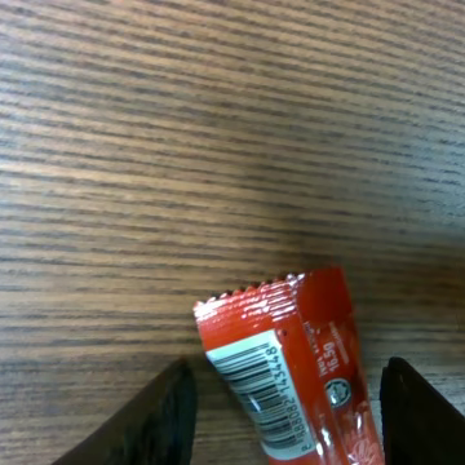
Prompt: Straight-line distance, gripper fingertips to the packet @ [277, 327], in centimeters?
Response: 1.5 cm

